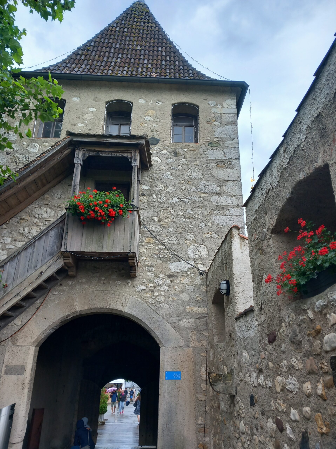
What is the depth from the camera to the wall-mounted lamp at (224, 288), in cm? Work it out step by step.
Edges: (226, 279), (226, 295)
Actual size parallel to the image plane ~ 22.1 cm
Size in the image = 295 - 279 = 16 px
Focal length ~ 330 px
Distance = focal length * actual size / size in the image = 330 * 22.1 / 16 = 455.8 cm
